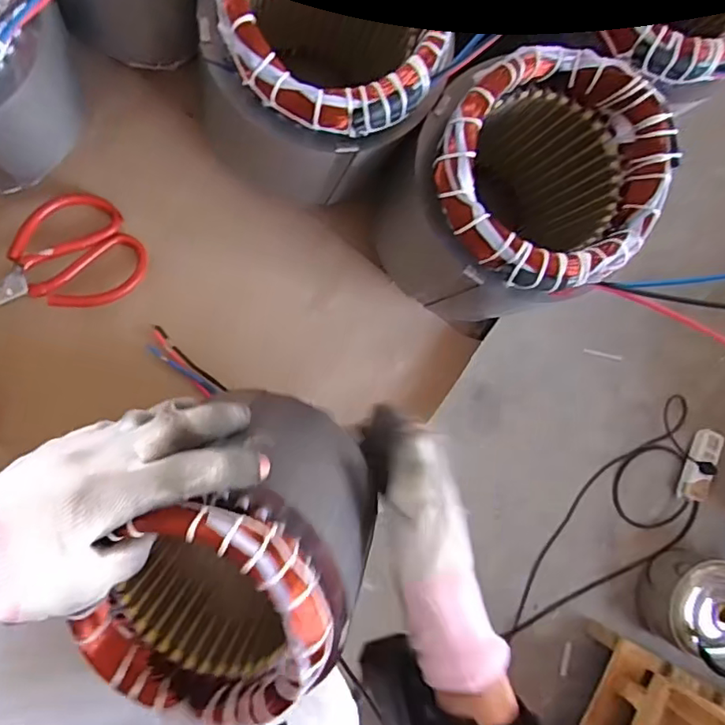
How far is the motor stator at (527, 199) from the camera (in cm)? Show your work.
Opposite edges: (391, 182), (672, 182)
Physical size ≈ 19.3 cm
Apparent size = 672 − 391 = 281 px
Focal length ≈ 570 px
Distance = focal length × physical size / apparent size = 570 × 19.3 / 281 = 39.1 cm
